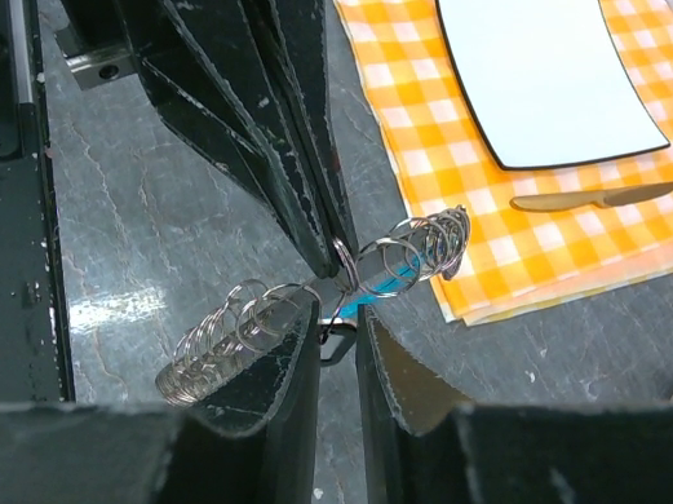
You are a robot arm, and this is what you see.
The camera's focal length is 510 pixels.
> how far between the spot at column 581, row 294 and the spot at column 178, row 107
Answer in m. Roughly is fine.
roughly 0.42 meters
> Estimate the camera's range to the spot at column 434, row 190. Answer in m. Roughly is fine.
roughly 0.46 meters
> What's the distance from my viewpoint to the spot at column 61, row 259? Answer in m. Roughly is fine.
roughly 0.38 meters
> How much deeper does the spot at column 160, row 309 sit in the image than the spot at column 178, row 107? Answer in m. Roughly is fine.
roughly 0.22 meters
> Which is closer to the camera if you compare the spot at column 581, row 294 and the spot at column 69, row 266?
the spot at column 69, row 266
